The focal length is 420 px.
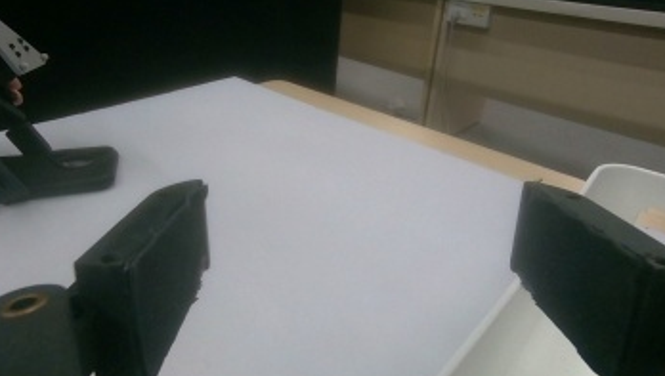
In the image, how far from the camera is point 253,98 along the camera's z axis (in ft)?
2.001

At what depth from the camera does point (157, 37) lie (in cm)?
122.5

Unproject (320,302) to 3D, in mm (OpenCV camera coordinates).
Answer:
(-8, 76, 280)

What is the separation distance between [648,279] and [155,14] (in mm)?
1371

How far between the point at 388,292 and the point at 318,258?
0.196 feet

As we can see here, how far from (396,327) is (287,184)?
0.191 metres

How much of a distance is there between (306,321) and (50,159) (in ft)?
1.087

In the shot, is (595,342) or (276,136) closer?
(595,342)

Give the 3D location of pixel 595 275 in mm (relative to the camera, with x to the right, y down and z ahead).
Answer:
(47, 16, 76)

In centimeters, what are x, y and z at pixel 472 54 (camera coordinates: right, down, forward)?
(56.1, -53.6, 165.7)

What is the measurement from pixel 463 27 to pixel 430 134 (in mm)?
1258

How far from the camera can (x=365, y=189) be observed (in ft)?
1.330

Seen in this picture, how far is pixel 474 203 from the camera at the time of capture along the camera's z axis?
39.4 cm

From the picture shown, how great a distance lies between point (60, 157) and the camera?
41.7 centimetres

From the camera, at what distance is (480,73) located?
167.5 cm

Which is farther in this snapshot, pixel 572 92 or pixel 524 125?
pixel 524 125

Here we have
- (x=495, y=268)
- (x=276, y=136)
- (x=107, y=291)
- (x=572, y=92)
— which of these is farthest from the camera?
(x=572, y=92)

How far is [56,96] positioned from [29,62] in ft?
2.620

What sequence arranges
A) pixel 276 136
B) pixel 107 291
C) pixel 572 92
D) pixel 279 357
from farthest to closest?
pixel 572 92
pixel 276 136
pixel 279 357
pixel 107 291

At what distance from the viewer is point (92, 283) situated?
6.2 cm

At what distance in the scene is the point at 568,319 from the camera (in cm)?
8.3

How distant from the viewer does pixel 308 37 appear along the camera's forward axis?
1.559 metres
